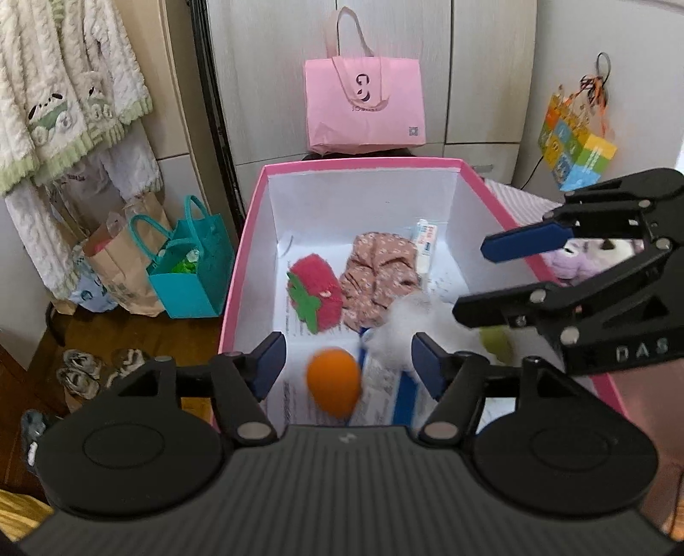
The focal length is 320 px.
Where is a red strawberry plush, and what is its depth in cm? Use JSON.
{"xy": [319, 291], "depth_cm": 26.1}
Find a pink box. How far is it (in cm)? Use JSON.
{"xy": [244, 257], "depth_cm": 20.6}
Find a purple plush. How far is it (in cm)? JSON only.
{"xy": [573, 261], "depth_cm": 29.7}
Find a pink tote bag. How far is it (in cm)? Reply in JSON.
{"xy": [364, 107], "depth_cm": 76.7}
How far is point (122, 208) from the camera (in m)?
0.874
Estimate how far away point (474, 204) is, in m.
0.284
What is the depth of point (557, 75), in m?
0.746
